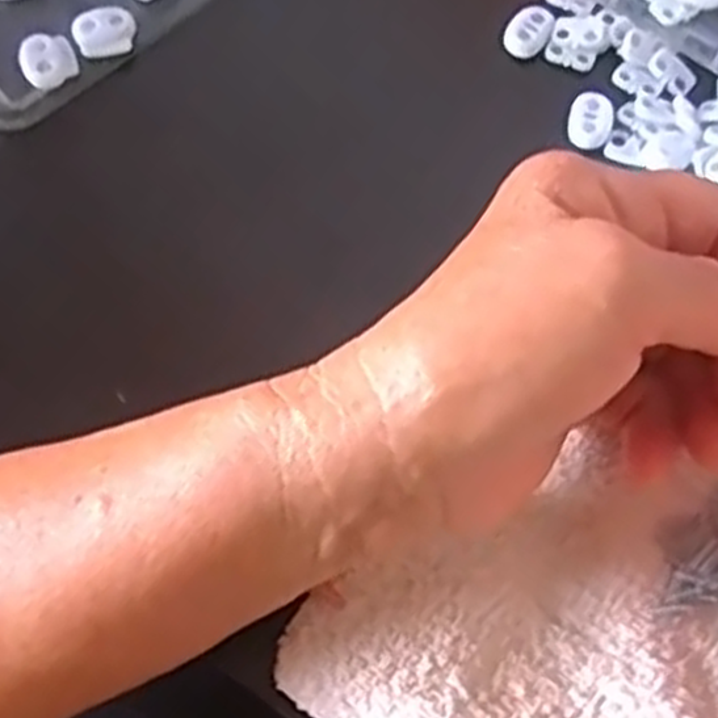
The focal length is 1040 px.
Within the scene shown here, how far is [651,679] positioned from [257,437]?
0.13 m

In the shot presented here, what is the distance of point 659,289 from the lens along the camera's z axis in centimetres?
23.0

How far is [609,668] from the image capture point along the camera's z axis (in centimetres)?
28.1

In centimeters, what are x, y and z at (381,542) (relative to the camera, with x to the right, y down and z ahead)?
(0.5, 4.5, 25.0)

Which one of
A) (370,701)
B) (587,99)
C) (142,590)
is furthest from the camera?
(587,99)

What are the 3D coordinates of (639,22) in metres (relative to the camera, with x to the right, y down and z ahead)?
(0.105, -0.125, 0.396)

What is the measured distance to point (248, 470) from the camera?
0.789ft

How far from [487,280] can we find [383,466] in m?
0.05

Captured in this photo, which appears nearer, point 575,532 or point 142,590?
point 142,590

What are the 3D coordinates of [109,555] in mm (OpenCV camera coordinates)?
(-60, 47, 246)

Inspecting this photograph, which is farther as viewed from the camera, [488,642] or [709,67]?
[709,67]

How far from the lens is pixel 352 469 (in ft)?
0.78

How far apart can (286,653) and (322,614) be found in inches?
0.57

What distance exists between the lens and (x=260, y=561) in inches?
9.92

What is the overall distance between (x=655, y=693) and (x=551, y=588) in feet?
0.13

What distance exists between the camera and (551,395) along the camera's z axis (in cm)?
23.2

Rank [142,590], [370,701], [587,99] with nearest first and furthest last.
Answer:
[142,590] < [370,701] < [587,99]

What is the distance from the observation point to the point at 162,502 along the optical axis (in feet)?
0.80

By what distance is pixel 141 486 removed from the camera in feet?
0.81

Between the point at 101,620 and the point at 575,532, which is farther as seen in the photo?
the point at 575,532

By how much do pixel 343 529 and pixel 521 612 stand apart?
0.07 m

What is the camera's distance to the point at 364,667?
27.7 cm

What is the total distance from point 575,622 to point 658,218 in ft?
0.37
